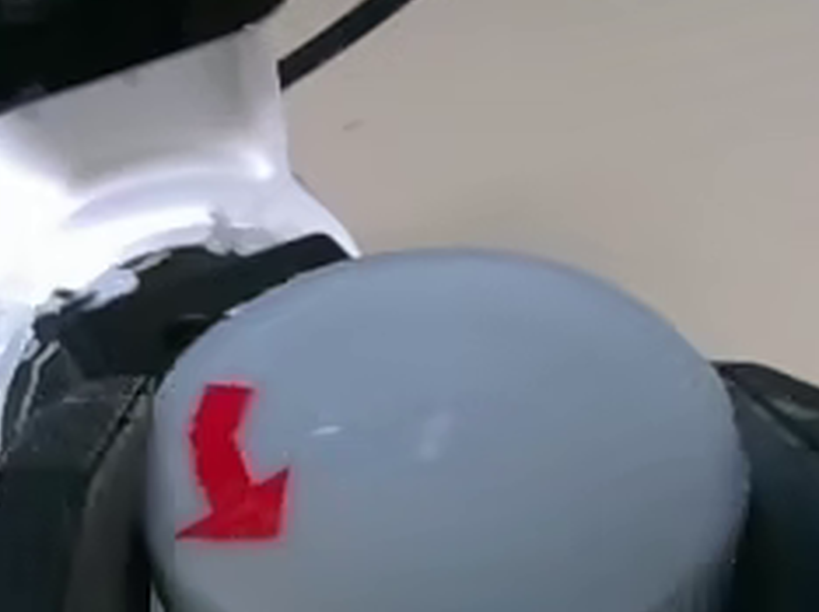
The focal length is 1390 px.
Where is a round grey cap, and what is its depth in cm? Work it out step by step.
Position in the image: (449, 477)
Edge pixels: (148, 503), (743, 503)
Size in pixels = 743 - 148 = 595 px
Physical size ~ 4.7 cm
Distance = focal length * physical size / size in pixels = 1390 * 4.7 / 595 = 11.0 cm
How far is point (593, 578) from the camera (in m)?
0.105
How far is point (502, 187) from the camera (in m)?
0.496
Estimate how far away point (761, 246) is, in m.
0.446
